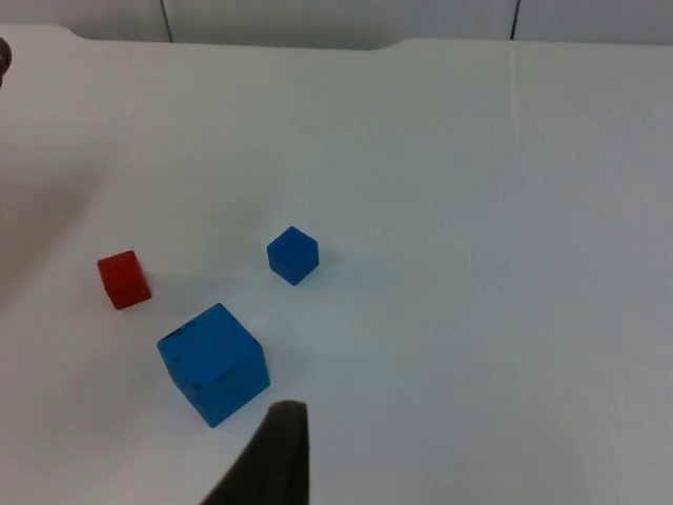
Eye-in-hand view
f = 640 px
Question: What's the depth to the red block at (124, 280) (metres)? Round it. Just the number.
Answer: 0.47

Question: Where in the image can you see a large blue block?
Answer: (213, 363)

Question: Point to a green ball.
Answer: Not found.

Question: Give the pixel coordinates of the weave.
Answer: Weave not visible.

